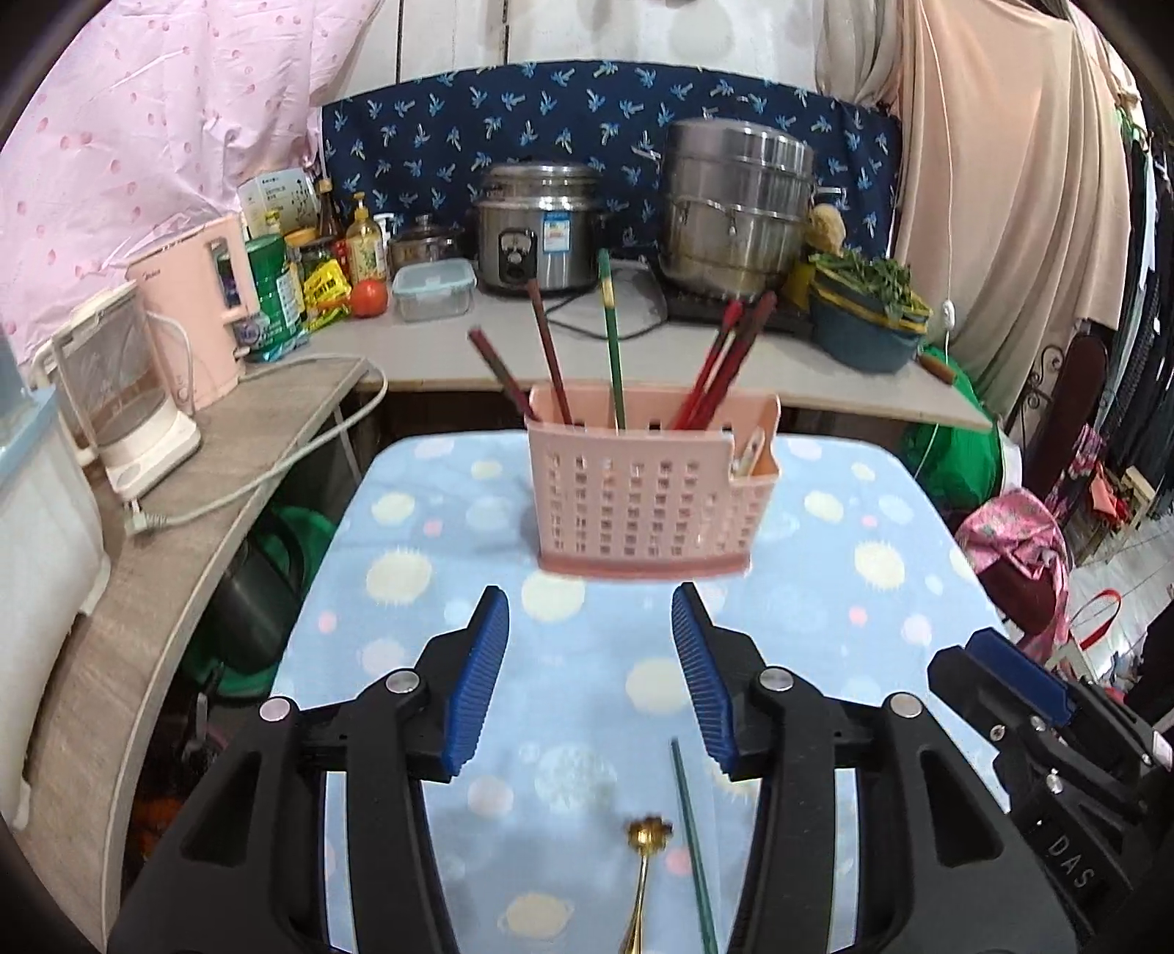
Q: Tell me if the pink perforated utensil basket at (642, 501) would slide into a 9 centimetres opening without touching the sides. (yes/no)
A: No
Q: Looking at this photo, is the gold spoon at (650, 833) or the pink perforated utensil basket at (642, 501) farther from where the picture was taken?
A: Of the gold spoon at (650, 833) and the pink perforated utensil basket at (642, 501), the one farther from the camera is the pink perforated utensil basket.
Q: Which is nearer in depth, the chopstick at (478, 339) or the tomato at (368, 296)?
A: Of the two, the chopstick at (478, 339) and the tomato at (368, 296), the one nearest the camera is the chopstick.
